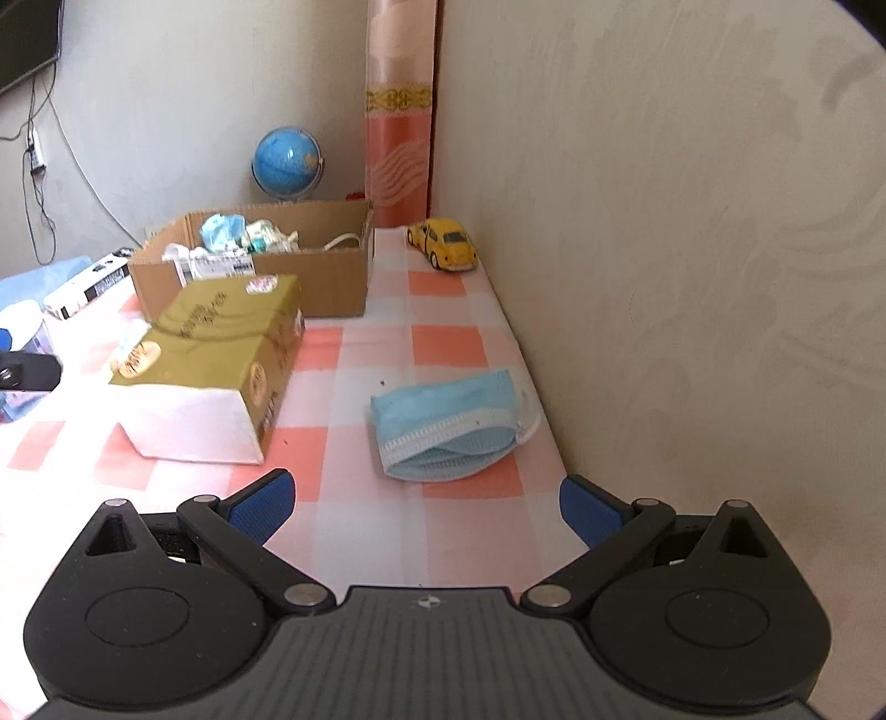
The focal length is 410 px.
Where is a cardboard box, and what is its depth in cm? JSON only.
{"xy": [198, 391], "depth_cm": 18.6}
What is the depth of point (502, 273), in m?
0.380
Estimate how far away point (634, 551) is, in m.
0.065
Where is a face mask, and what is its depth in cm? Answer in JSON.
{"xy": [447, 431], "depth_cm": 21.2}
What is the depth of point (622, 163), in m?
0.167
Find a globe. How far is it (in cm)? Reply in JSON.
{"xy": [287, 163], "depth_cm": 96.0}
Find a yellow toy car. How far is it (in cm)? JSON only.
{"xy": [444, 241], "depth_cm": 42.1}
